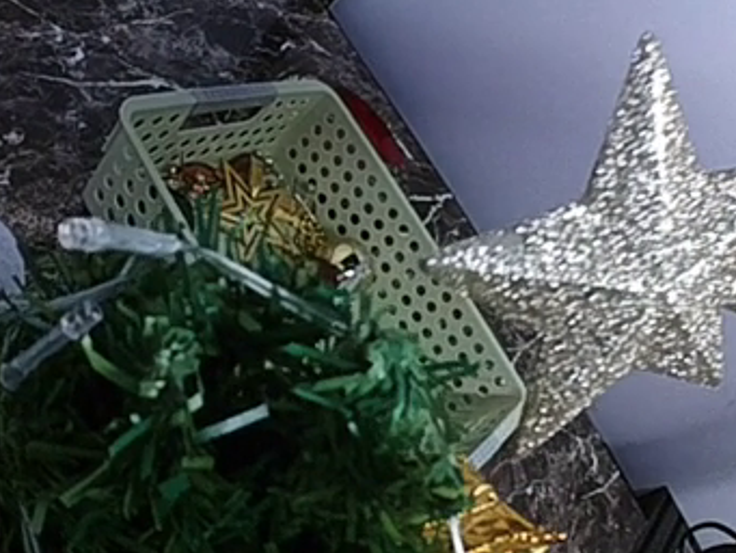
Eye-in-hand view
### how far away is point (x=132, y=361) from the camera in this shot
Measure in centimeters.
10.8 cm.

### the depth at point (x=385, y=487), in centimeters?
11.8 cm.

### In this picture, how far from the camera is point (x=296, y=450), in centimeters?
11.7 cm.

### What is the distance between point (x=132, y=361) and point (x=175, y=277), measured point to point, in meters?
0.020 m.

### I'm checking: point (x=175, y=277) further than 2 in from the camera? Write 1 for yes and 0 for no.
1

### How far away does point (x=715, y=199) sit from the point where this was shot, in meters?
0.159 m.

